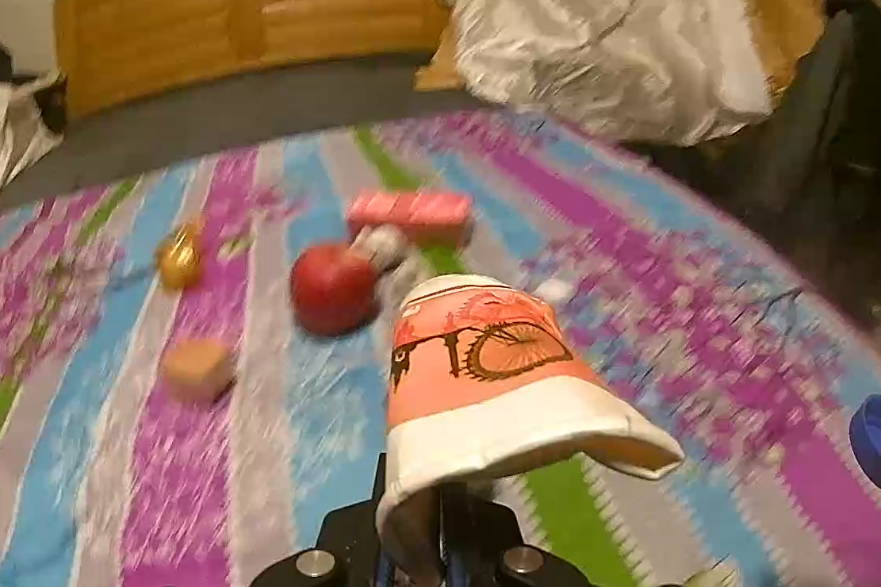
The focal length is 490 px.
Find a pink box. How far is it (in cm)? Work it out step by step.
Location: (409, 214)
Opposite edges: (347, 219), (472, 219)
Span in pixels = 472 - 347 = 125 px
Physical span ~ 13.5 cm
Distance from the camera = focal length * physical span / span in pixels = 490 * 13.5 / 125 = 52.9 cm
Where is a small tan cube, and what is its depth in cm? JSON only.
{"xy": [197, 369], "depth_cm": 31.9}
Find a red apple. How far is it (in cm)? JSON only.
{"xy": [334, 289], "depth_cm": 37.9}
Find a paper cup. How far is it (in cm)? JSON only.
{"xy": [480, 375], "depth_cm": 9.1}
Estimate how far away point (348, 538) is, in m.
0.08
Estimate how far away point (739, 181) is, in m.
1.15
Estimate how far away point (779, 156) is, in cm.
92.5
